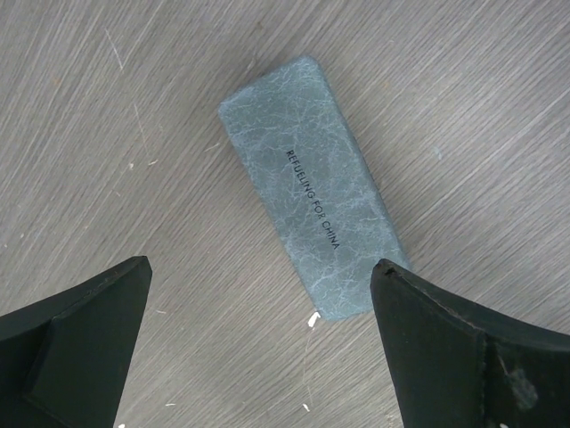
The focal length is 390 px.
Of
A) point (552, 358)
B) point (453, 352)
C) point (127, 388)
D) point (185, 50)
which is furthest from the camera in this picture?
point (127, 388)

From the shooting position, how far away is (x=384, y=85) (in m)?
0.244

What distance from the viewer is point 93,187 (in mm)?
292

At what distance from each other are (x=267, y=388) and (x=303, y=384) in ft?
0.101

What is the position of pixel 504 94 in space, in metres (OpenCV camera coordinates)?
(0.131, -0.072, 0.236)

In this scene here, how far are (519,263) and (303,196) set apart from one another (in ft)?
0.506

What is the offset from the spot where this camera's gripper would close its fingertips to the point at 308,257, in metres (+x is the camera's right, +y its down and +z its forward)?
(0.026, 0.007, 0.096)

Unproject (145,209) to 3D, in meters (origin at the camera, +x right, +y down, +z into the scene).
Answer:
(-0.107, -0.003, 0.291)

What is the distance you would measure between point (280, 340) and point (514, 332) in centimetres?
24.5

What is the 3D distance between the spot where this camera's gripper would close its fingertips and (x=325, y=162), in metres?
0.099

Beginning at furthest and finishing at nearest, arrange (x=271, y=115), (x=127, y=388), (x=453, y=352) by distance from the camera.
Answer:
1. (x=127, y=388)
2. (x=271, y=115)
3. (x=453, y=352)

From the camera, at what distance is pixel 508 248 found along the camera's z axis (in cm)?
26.1

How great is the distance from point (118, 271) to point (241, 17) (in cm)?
19.0

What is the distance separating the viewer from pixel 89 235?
0.304m

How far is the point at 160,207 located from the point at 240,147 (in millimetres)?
95

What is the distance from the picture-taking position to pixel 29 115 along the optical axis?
0.926 ft

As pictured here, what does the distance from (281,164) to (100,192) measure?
155 mm

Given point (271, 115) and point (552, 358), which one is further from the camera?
point (271, 115)

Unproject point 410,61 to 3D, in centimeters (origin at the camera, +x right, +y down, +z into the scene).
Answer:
(7.6, -9.3, 23.8)

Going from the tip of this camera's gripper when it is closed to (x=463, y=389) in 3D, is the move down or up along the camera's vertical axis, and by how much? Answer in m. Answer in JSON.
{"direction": "down", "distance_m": 0.017}

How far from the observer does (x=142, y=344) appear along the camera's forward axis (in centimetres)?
32.7

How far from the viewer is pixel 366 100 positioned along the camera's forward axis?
0.813ft

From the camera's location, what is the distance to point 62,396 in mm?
84

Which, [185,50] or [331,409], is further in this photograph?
[331,409]

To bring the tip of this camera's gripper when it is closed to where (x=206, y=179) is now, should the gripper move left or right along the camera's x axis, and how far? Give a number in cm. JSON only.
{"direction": "left", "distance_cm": 4.6}

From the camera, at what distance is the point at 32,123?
0.284 meters
